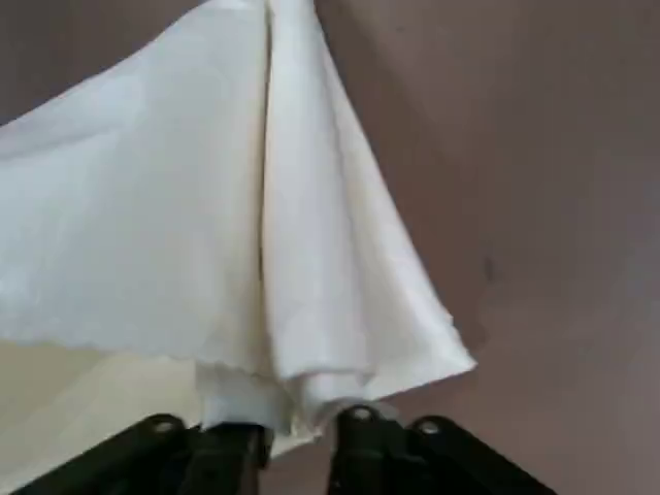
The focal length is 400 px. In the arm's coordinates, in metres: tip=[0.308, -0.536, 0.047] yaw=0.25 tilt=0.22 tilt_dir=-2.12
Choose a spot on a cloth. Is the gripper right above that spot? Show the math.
Cloth: pixel (200, 217)
Where the gripper would land: (310, 382)
Offset right in the picture ≈ -0.036 m
Offset up in the picture ≈ 0.066 m
Picture right, in the arm's axes = (cos(yaw), sin(yaw)) = (cos(0.25), sin(0.25)) = (0.969, 0.247)
Picture up, in the arm's axes = (-sin(yaw), cos(yaw)) = (-0.247, 0.969)
Move = offset right · picture right + offset up · picture up = -0.036 · (0.969, 0.247) + 0.066 · (-0.247, 0.969) = (-0.051, 0.055) m
Goal = tip + move = (0.308, -0.536) + (-0.051, 0.055) = (0.257, -0.481) m
Length of the move = √((-0.051)² + 0.055²) = 0.075 m
Lined up (within 0.02 m)? 0.075 ≥ 0.02, so no
